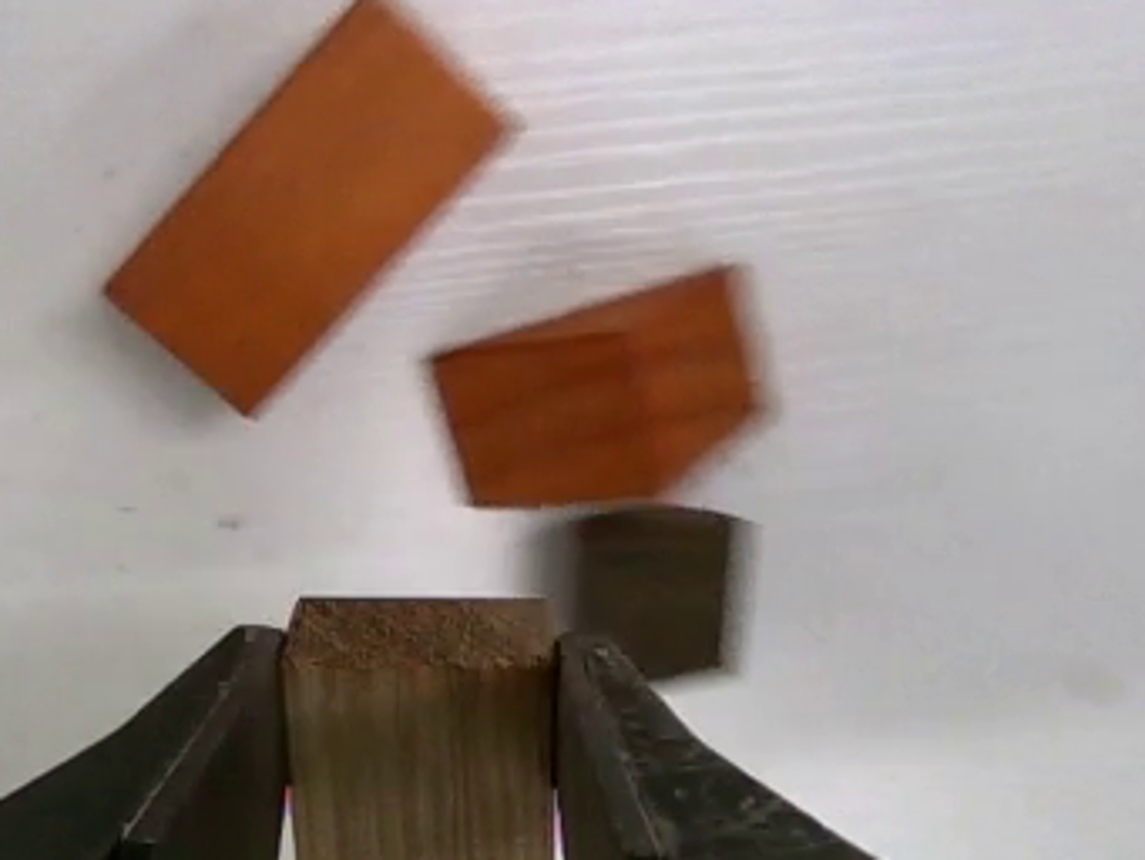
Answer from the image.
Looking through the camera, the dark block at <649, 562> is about 223 millimetres away.
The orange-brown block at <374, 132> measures 28 millimetres across.
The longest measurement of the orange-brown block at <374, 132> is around 57 millimetres.
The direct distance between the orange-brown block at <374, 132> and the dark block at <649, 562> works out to 85 millimetres.
